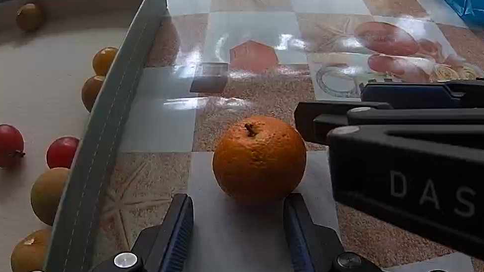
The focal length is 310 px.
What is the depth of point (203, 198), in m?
0.133
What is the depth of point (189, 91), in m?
0.174
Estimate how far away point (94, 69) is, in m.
0.171
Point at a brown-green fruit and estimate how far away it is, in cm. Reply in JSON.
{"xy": [48, 188], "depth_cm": 10.6}
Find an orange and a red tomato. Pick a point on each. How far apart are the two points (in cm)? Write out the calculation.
Orange: at (260, 155), depth ≈ 10.9 cm
Red tomato: at (3, 141), depth ≈ 12.4 cm
Offset across the image ≈ 12.8 cm
Depth offset = 12.4 - 10.9 = 1.5 cm
Straight-line distance = √(offset across the image² + depth offset²) = √(12.8² + 1.5²) = 12.9 cm
